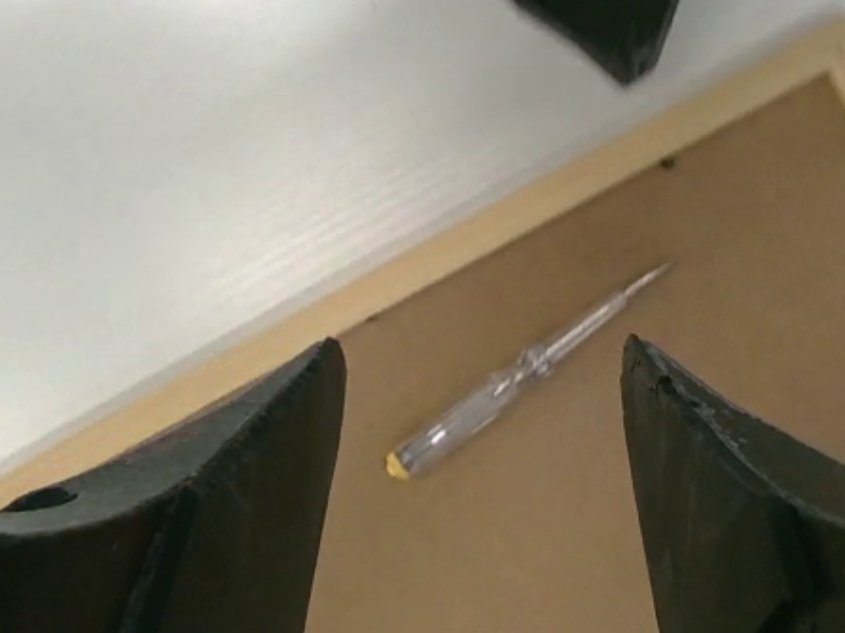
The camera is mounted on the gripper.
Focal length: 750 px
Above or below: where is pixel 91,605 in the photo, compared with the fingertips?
below

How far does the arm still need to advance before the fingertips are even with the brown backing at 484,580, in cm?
1.0 cm

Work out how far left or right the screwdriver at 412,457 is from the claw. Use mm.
left 31 mm

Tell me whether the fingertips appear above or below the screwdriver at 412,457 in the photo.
above

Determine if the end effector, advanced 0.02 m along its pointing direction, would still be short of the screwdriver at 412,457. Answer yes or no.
yes

